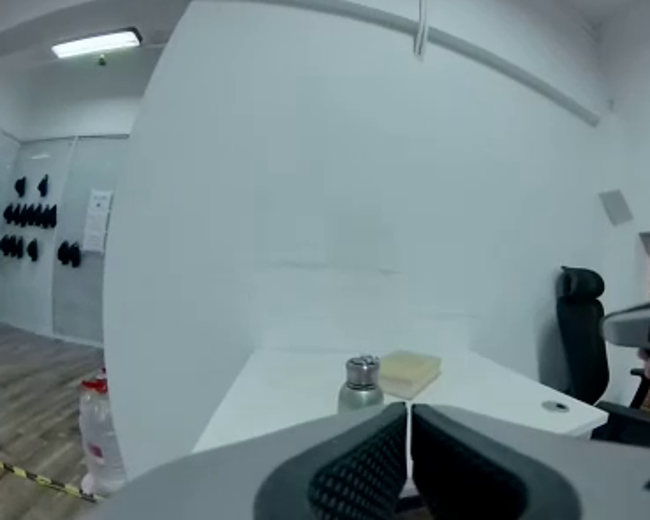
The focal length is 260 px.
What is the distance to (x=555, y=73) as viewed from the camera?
3.228 feet

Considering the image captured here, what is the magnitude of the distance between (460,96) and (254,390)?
1.34 meters

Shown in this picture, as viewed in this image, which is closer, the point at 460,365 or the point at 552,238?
the point at 460,365

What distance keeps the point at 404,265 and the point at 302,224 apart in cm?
39.0

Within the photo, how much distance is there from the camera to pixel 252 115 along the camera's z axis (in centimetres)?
94.4

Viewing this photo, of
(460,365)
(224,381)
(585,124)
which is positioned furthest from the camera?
(585,124)

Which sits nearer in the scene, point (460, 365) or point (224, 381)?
point (460, 365)

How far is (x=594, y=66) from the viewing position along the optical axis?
102.4 centimetres

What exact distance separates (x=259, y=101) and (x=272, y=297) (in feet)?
2.33

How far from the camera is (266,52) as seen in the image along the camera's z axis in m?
0.96

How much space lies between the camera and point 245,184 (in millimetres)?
931

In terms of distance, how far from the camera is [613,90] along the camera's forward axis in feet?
3.17

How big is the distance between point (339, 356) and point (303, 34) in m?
1.27

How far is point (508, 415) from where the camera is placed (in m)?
0.43

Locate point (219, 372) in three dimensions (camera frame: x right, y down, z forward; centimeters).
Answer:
(-37.8, 37.7, 89.6)

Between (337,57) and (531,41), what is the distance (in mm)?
1176

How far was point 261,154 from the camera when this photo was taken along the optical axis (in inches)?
36.92

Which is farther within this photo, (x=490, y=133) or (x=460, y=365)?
(x=490, y=133)

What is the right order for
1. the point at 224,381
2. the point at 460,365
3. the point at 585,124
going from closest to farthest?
the point at 460,365 < the point at 224,381 < the point at 585,124

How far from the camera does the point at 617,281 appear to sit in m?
0.96

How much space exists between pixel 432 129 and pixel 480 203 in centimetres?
37.1

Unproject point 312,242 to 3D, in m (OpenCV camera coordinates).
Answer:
(-0.043, -0.060, 0.931)

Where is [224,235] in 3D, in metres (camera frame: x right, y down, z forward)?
(-0.339, -0.083, 0.921)
